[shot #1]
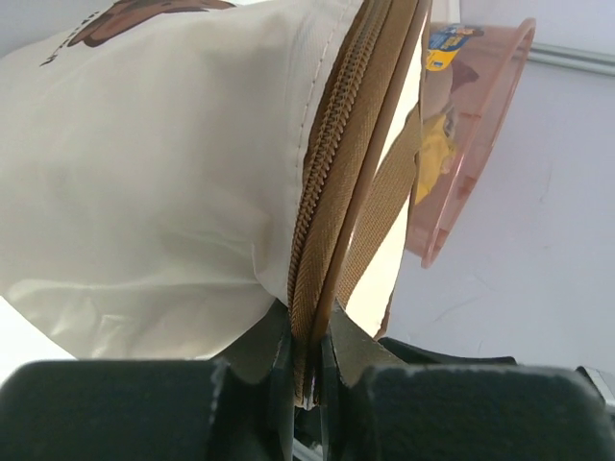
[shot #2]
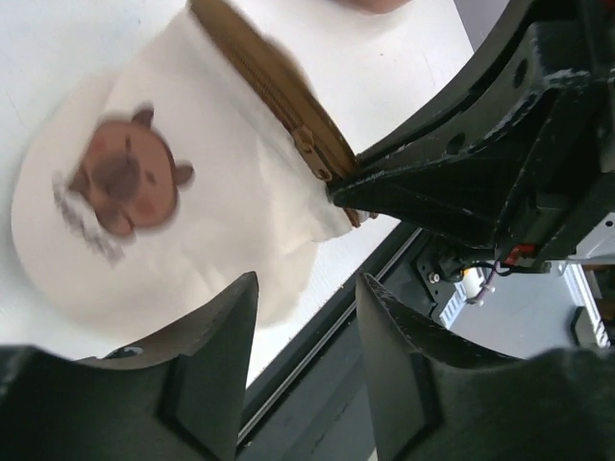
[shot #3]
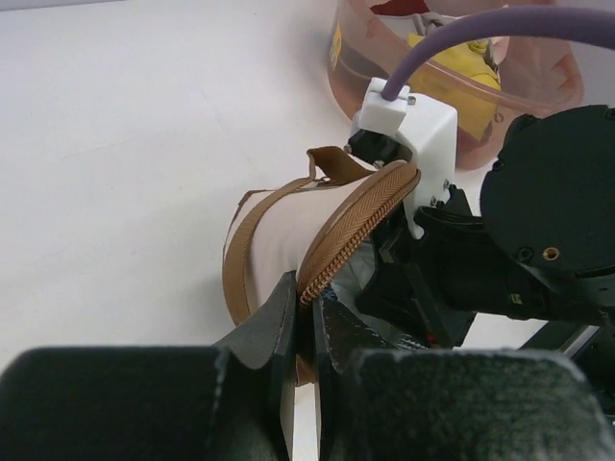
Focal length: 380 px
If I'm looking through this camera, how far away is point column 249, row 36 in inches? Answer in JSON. {"value_in": 23.1}
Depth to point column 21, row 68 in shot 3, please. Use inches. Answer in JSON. {"value_in": 17.7}
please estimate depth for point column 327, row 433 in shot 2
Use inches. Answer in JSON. {"value_in": 14.7}
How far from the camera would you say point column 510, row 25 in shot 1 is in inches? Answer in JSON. {"value_in": 28.0}
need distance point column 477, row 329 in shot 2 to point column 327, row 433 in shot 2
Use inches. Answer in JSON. {"value_in": 12.0}
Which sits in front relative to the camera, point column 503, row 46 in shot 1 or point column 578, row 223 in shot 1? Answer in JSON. {"value": "point column 503, row 46 in shot 1"}
